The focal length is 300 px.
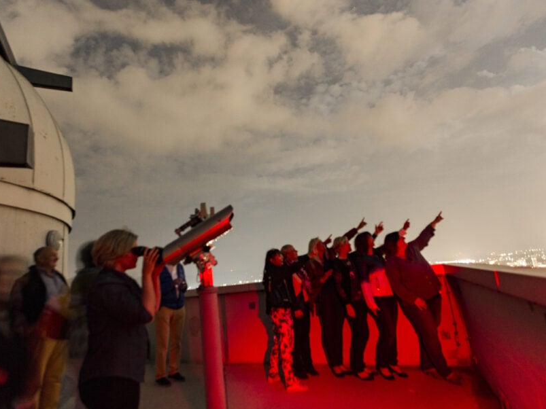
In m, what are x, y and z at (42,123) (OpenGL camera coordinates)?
(-5.07, 1.78, -6.46)

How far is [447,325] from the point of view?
420 cm

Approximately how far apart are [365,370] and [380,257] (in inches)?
59.7

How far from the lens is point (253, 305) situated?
199 inches

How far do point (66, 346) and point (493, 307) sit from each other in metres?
4.18

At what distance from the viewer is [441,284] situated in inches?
169

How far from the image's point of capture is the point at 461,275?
3466mm

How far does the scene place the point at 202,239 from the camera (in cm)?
203

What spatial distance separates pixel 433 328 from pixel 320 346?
5.55ft

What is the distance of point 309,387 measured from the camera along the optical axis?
3721 millimetres

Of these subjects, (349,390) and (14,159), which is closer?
(14,159)

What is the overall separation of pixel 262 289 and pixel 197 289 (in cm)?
249

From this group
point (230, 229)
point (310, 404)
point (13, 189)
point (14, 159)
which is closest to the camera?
point (230, 229)

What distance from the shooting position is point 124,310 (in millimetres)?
1594

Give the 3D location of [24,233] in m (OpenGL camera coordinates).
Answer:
(-4.61, -0.54, -5.40)

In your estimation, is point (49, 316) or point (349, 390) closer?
point (49, 316)

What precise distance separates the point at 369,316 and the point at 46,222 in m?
6.41

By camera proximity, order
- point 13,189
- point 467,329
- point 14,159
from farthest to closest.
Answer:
point 13,189 > point 467,329 > point 14,159

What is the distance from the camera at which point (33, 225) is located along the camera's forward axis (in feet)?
18.4

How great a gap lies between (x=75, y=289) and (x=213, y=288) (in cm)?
109

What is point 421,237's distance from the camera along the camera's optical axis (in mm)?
4436

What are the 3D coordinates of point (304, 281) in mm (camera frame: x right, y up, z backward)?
(430, -1089, -4207)
